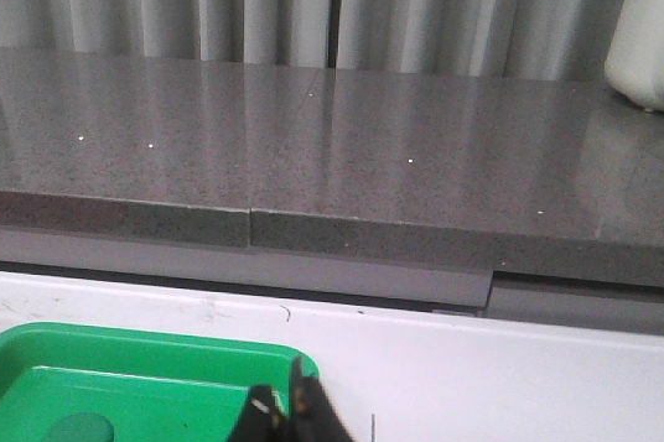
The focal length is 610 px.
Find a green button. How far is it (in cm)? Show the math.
Pixel: (78, 438)
Endpoints: (43, 440), (113, 440)
Span in pixels = 113 − 43 = 70 px
True span ≈ 3.6 cm
Distance from the camera = focal length × true span / span in pixels = 610 × 3.6 / 70 = 31.4 cm
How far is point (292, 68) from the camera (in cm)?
101.3
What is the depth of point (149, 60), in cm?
102.5
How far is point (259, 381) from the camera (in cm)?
47.7
